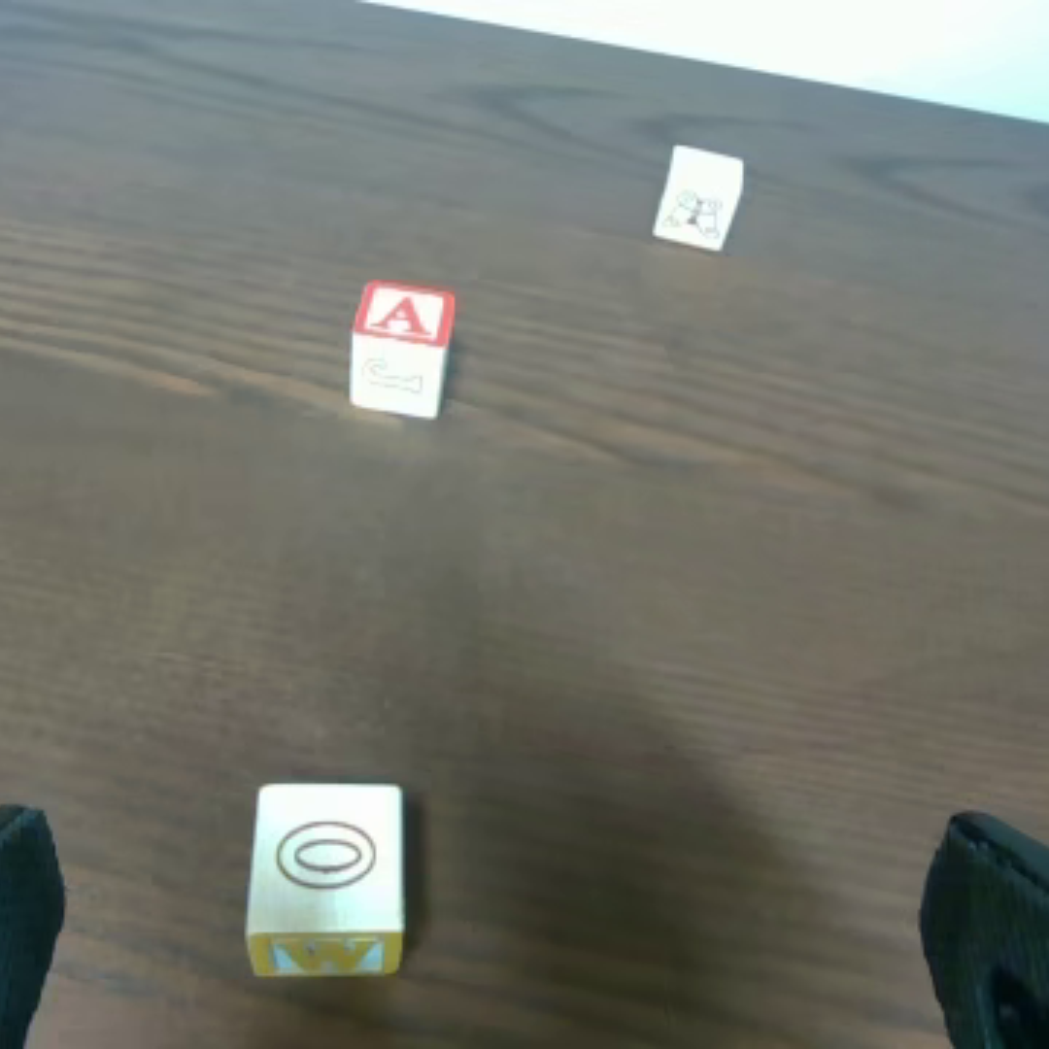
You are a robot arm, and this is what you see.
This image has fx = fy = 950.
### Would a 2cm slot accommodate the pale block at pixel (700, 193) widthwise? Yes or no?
no

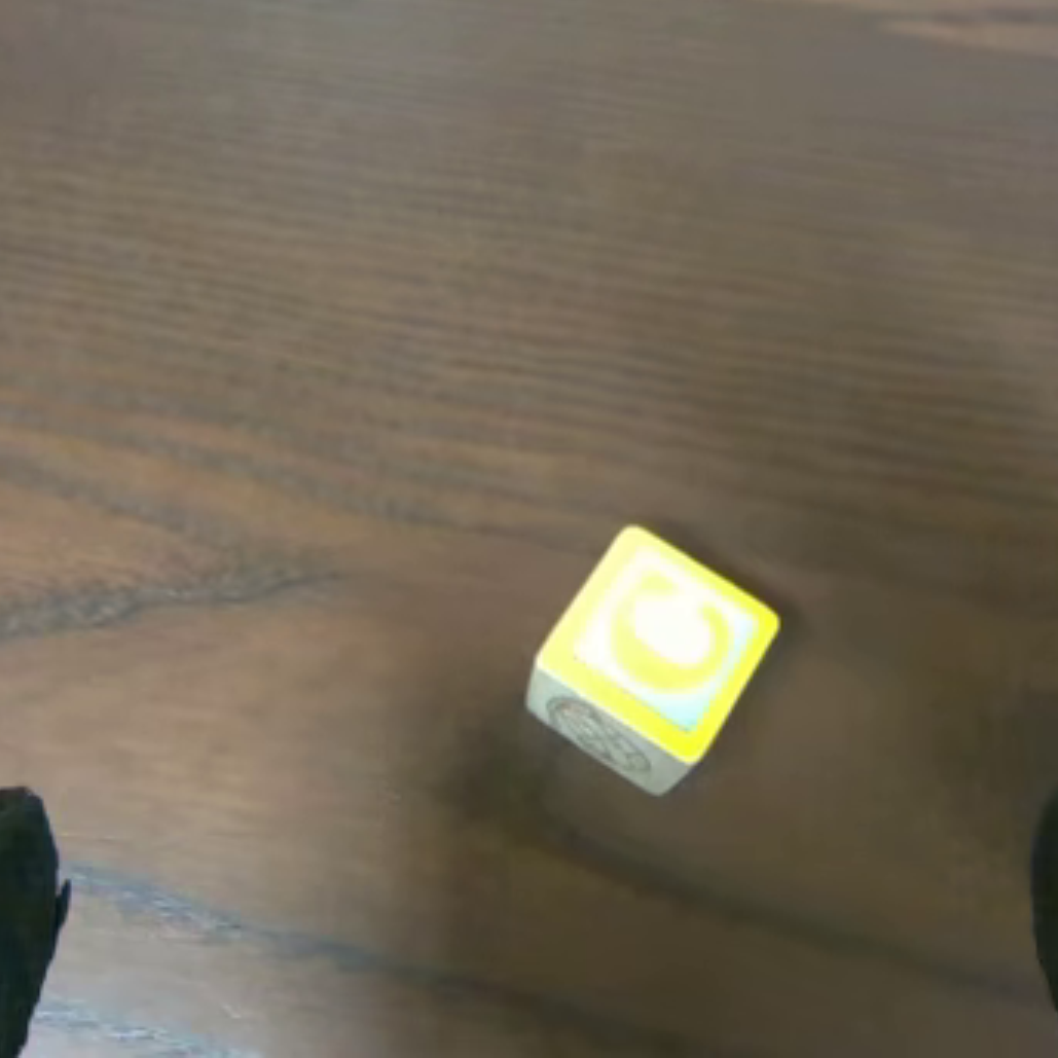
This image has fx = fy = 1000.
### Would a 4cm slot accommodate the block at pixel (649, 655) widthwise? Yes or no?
yes

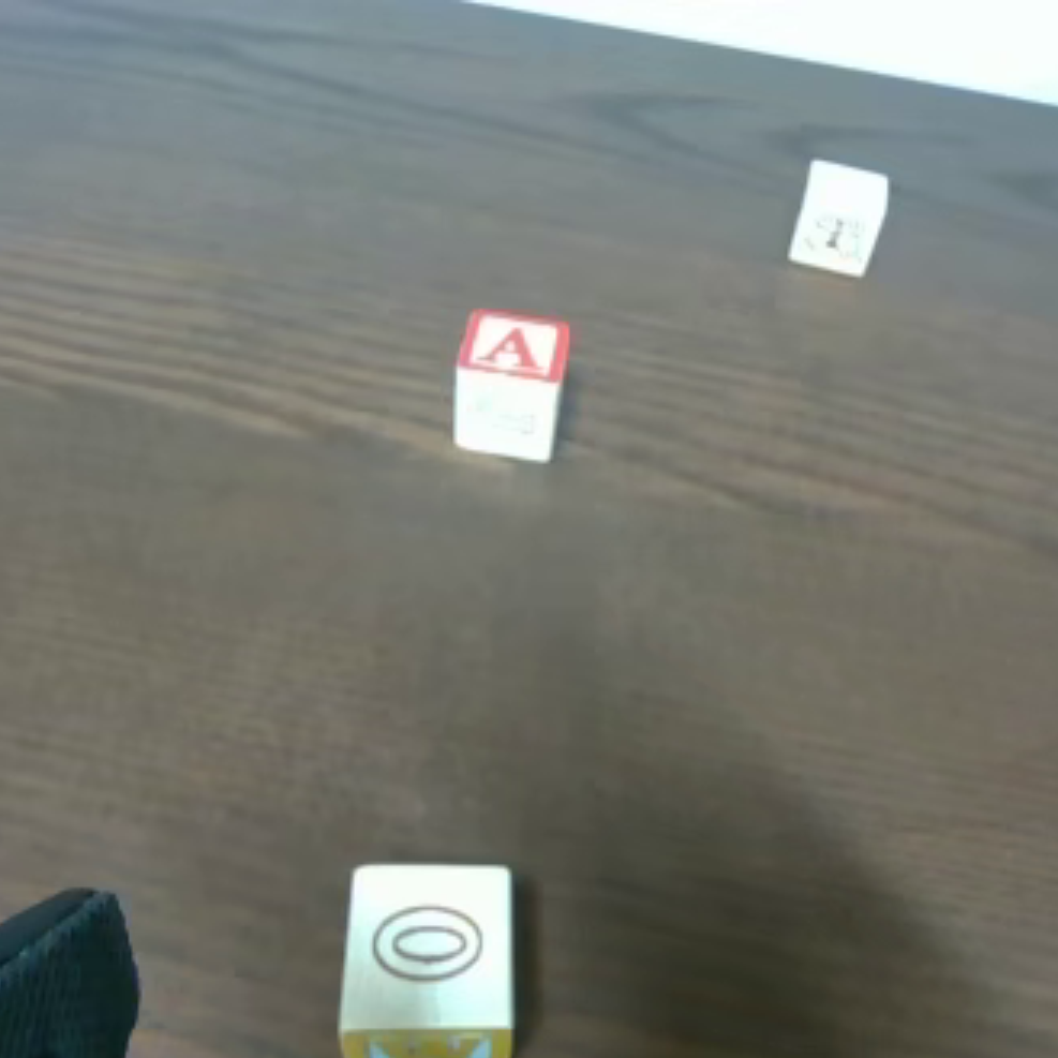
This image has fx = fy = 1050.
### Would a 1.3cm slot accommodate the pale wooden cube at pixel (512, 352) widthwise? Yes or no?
no

